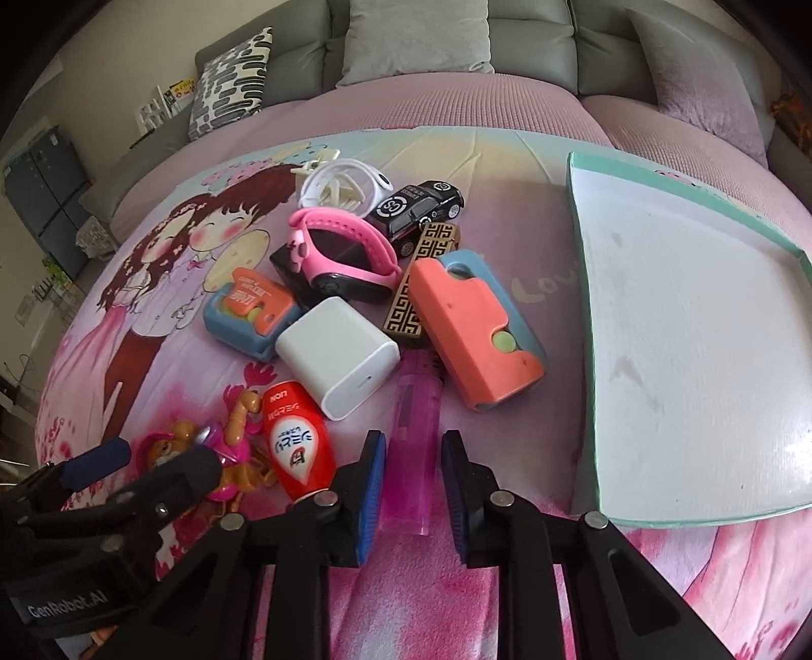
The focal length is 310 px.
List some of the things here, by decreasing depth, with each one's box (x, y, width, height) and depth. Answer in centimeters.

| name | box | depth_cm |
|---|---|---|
| black toy car | [366, 180, 98, 77] | 17.0 |
| black gold patterned box | [382, 222, 78, 126] | 14.6 |
| pink wristwatch | [289, 207, 113, 95] | 13.9 |
| white power adapter | [276, 297, 124, 123] | 12.5 |
| orange and blue toy | [409, 250, 137, 161] | 11.7 |
| red bottle | [262, 381, 74, 121] | 11.4 |
| purple plastic lighter | [380, 349, 63, 186] | 11.2 |

